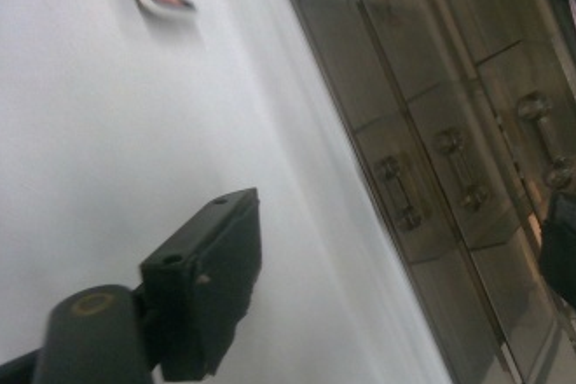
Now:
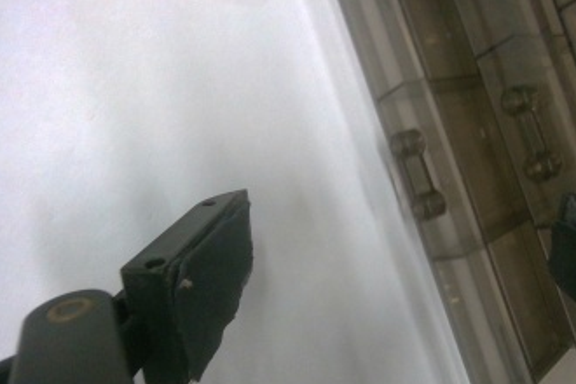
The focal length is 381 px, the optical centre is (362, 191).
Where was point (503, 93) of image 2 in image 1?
[434, 135]
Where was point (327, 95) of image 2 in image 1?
[271, 141]
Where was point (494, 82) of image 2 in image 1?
[425, 125]
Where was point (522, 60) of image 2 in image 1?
[448, 106]
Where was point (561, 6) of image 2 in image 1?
[477, 62]
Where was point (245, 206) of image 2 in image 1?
on the gripper
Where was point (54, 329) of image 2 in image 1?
on the gripper
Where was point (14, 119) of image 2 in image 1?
out of view
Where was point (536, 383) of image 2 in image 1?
out of view
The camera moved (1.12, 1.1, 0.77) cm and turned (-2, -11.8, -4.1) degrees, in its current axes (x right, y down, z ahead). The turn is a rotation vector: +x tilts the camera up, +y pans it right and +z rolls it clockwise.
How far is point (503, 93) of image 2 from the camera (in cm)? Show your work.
In image 1: (434, 135)
Lens distortion: small
Corrected for the turn = (434, 135) rotated by (2, 11.8, 4.1) degrees = (525, 126)
Parallax in y = 126 - 93 = 33 px
Pixels from centre = 126 - 191 = -65 px
Depth = (focal length × move down - pixels from centre × move ahead) / parallax = (381 × 1.1 - (-65) × 0.77) / 33 = (419.1 - (-50.05)) / 33 = 469.15 / 33 = 14.2 cm
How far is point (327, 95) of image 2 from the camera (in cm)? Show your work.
In image 1: (271, 141)
Lens distortion: small
Corrected for the turn = (271, 141) rotated by (2, 11.8, 4.1) degrees = (355, 125)
Parallax in y = 125 - 95 = 30 px
Pixels from centre = 125 - 191 = -66 px
Depth = (focal length × move down - pixels from centre × move ahead) / parallax = (381 × 1.1 - (-66) × 0.77) / 30 = (419.1 - (-50.82)) / 30 = 469.92 / 30 = 15.7 cm
